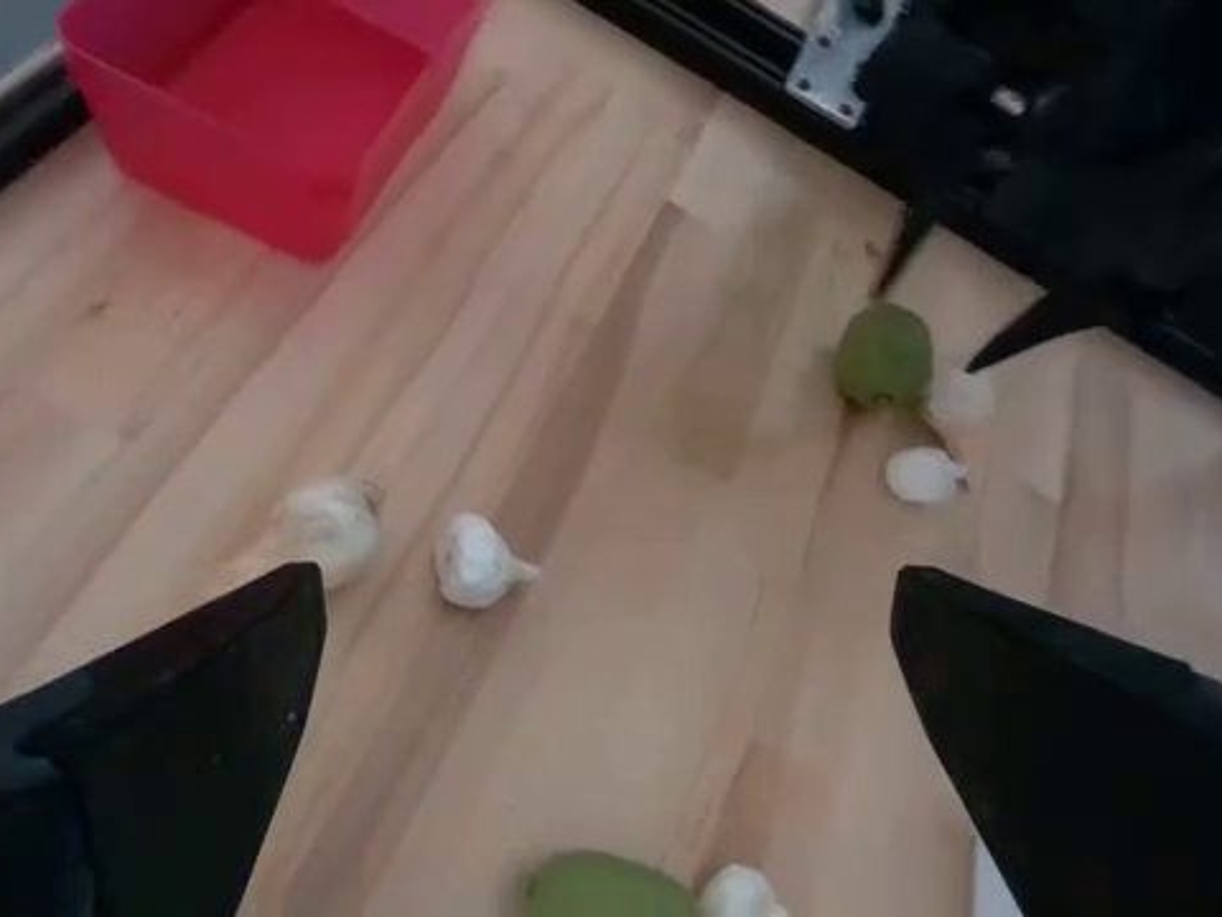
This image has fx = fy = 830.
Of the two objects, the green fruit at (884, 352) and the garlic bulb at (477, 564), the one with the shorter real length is the garlic bulb.
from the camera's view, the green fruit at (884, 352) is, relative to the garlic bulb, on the right.
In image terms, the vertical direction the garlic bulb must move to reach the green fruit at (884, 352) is up.
